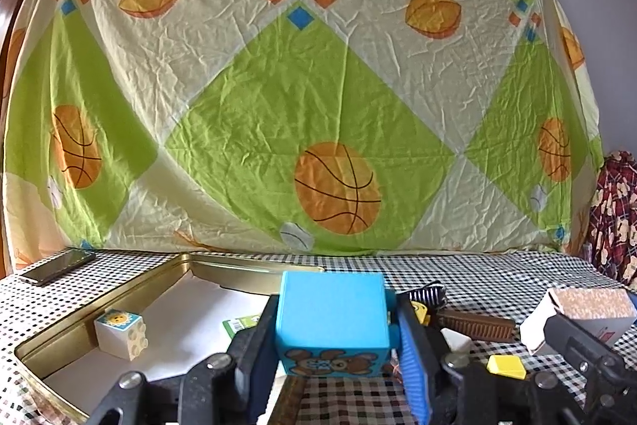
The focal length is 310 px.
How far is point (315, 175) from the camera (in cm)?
50.9
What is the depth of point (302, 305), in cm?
10.2
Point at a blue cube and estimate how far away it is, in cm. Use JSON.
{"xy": [331, 331], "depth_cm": 9.5}
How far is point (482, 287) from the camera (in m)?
0.446
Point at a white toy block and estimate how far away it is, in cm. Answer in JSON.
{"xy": [120, 331], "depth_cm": 19.3}
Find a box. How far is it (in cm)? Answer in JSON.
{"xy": [590, 304], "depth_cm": 12.8}
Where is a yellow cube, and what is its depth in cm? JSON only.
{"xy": [501, 365], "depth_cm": 20.3}
